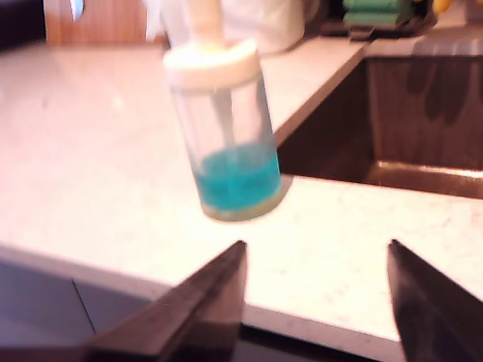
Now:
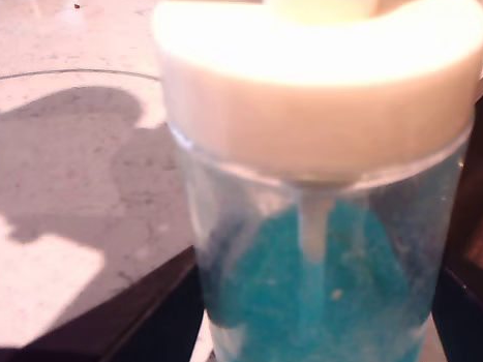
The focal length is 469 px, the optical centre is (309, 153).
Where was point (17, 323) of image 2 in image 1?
[106, 228]
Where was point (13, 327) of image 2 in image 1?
[105, 229]
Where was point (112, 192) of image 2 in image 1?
[126, 180]
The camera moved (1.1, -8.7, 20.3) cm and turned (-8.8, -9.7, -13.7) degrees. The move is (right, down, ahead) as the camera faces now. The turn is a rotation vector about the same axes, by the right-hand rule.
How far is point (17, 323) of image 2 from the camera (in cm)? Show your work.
Same point in image 1: (106, 228)
Lens distortion: small
Corrected for the turn = (106, 228) rotated by (8.8, 9.7, 13.7) degrees = (192, 116)
Parallax in y = 116 - 323 = -207 px
Pixels from centre = 116 - 153 = -37 px
Depth = (focal length × move down - pixels from centre × move ahead) / parallax = (469 × (-8.7) - (-37) × 20.3) / (-207) = (-4080.3 - (-751.1)) / (-207) = -3329.2 / (-207) = 16.1 cm
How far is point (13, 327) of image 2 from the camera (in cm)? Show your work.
Same point in image 1: (105, 229)
Lens distortion: small
Corrected for the turn = (105, 229) rotated by (8.8, 9.7, 13.7) degrees = (191, 117)
Parallax in y = 117 - 327 = -210 px
Pixels from centre = 117 - 153 = -36 px
Depth = (focal length × move down - pixels from centre × move ahead) / parallax = (469 × (-8.7) - (-36) × 20.3) / (-210) = (-4080.3 - (-730.8)) / (-210) = -3349.5 / (-210) = 15.9 cm
